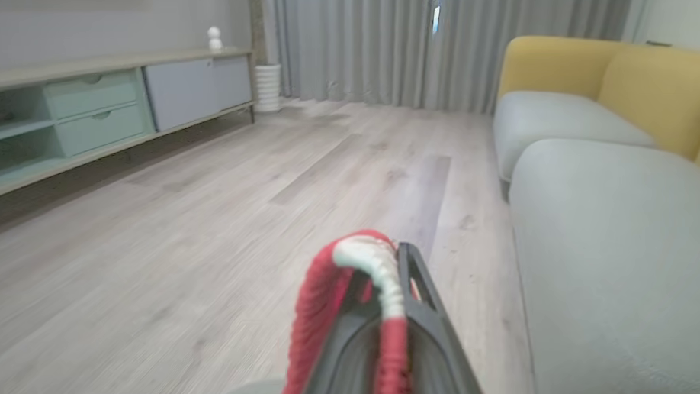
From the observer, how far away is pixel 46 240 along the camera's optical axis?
1377mm

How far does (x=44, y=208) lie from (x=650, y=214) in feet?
6.766

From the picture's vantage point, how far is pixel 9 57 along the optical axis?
5.471ft

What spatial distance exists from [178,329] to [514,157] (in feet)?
4.473

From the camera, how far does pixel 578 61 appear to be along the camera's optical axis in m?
2.218

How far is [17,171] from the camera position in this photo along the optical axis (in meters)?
1.490

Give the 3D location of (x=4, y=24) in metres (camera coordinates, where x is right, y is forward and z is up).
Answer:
(-1.405, 1.636, 0.704)

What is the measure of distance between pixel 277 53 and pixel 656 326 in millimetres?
3763

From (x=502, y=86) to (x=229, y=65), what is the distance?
1.797 metres

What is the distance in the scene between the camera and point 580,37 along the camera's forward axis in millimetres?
2901

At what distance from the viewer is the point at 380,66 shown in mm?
3485

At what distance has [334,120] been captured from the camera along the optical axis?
9.873 feet

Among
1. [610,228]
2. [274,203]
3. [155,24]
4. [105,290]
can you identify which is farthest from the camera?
[155,24]

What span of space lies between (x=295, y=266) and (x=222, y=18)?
239.5cm

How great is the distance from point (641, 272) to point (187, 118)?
7.251 ft

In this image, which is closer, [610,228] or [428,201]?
[610,228]

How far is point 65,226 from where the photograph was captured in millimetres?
1467

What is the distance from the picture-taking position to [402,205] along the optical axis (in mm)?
1616

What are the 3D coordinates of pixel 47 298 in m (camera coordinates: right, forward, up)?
(-0.845, 1.084, -0.286)

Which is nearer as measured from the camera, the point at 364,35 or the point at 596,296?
the point at 596,296

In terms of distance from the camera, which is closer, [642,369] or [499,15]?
[642,369]

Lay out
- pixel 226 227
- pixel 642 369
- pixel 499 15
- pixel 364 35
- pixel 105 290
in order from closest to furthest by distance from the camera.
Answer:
pixel 642 369, pixel 105 290, pixel 226 227, pixel 499 15, pixel 364 35

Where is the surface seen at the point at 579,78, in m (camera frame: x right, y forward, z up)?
(1.442, 2.243, 0.751)
